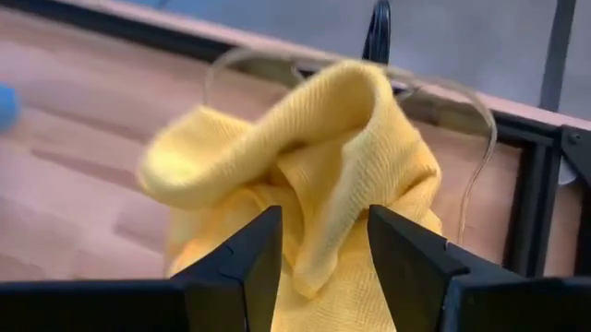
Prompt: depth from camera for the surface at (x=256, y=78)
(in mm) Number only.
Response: 295

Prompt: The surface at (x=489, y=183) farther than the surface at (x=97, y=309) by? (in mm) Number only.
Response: 228

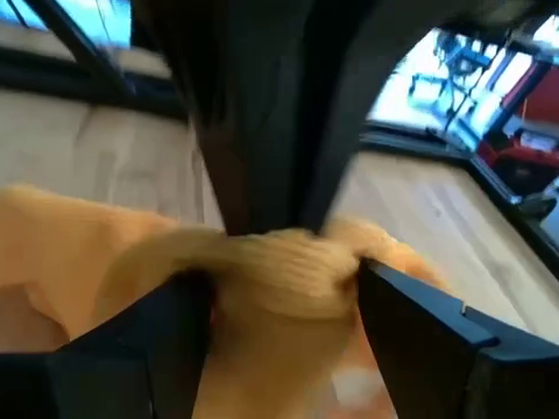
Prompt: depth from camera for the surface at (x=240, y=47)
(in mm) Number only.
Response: 66

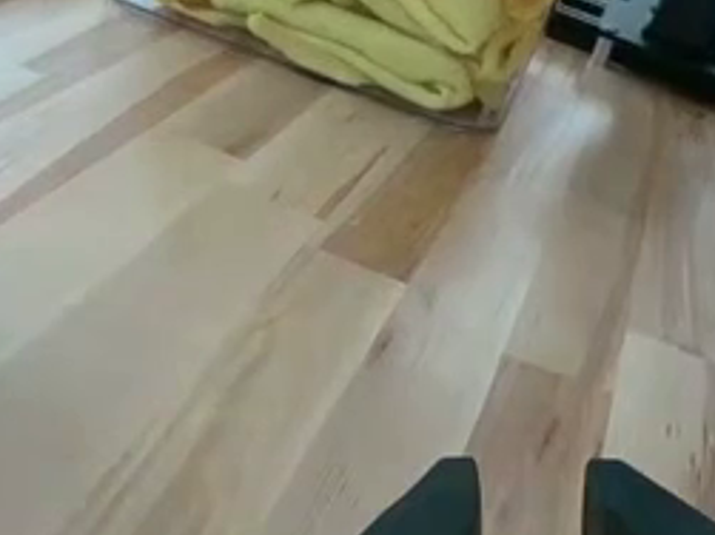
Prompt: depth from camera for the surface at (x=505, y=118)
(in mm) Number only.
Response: 531

